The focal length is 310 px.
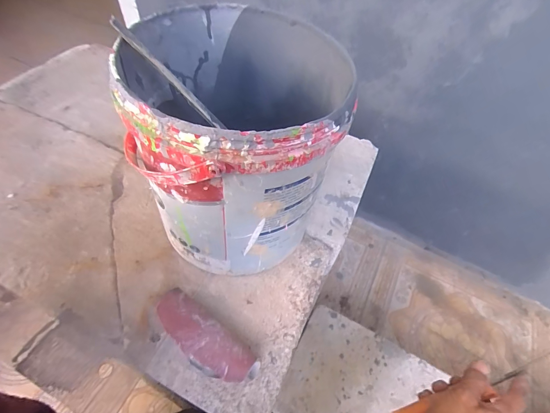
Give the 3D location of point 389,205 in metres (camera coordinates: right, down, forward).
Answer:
(0.290, -0.002, 0.784)

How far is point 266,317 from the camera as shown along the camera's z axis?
30.5 centimetres

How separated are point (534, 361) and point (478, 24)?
0.705 m

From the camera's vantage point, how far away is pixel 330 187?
409mm

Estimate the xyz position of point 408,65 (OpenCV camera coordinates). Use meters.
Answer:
(0.232, -0.246, 0.530)

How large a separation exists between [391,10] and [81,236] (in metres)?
0.555

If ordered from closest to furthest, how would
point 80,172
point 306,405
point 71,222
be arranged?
point 71,222 → point 80,172 → point 306,405

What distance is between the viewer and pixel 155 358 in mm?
275

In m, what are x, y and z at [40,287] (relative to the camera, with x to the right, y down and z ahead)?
(-0.234, 0.081, 0.303)

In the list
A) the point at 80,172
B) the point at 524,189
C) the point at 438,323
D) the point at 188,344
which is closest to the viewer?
the point at 188,344

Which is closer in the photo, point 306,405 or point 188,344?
point 188,344

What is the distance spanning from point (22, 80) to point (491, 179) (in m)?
0.862

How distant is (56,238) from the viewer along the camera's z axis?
33.3cm

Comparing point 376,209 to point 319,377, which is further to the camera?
point 376,209

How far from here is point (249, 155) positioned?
0.588ft

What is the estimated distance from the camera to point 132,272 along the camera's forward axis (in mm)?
319

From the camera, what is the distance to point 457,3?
43.7 cm

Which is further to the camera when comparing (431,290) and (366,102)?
(431,290)

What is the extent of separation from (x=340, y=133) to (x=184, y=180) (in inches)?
4.19

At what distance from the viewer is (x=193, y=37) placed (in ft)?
0.930

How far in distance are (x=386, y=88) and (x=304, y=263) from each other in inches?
16.27

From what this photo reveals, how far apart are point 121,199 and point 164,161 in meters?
0.200

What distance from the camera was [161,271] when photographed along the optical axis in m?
0.321
